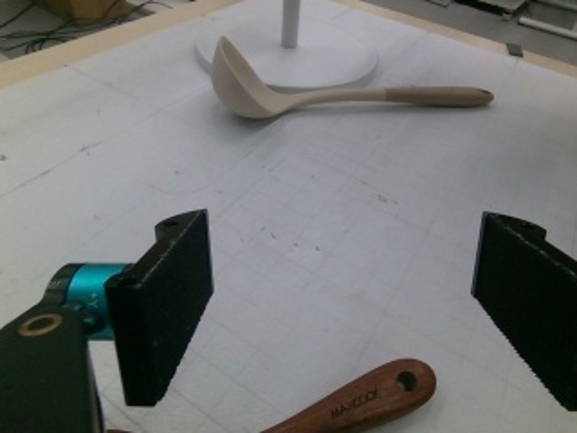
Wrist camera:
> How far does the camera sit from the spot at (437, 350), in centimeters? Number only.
21.2
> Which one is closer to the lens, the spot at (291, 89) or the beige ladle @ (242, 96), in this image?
beige ladle @ (242, 96)
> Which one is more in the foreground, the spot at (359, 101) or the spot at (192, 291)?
spot at (192, 291)
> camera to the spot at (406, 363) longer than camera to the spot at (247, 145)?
no
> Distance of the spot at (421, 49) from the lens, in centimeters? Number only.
50.9
